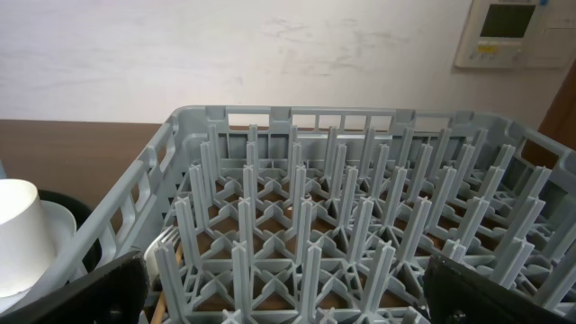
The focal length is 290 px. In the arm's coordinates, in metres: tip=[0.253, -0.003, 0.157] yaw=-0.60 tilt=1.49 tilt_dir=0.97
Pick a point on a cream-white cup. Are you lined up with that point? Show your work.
Cream-white cup: at (27, 247)
Spot straight below the gripper: below the image
Offset right in the image ≈ -0.221 m
Offset up in the image ≈ 0.113 m
Image right, in the arm's axes = (cos(yaw), sin(yaw)) = (cos(-0.60), sin(-0.60)) = (0.825, -0.565)
Image up, in the arm's axes = (-sin(yaw), cos(yaw)) = (0.565, 0.825)
Move = offset right × image right + offset up × image up = -0.221 × (0.825, -0.565) + 0.113 × (0.565, 0.825) = (-0.118, 0.218) m
Target = tip + move = (0.253, -0.003) + (-0.118, 0.218) = (0.135, 0.215) m
Distance to move = √((-0.118)² + 0.218²) = 0.248 m
Lined up (within 0.02 m)? 0.248 ≥ 0.02, so no
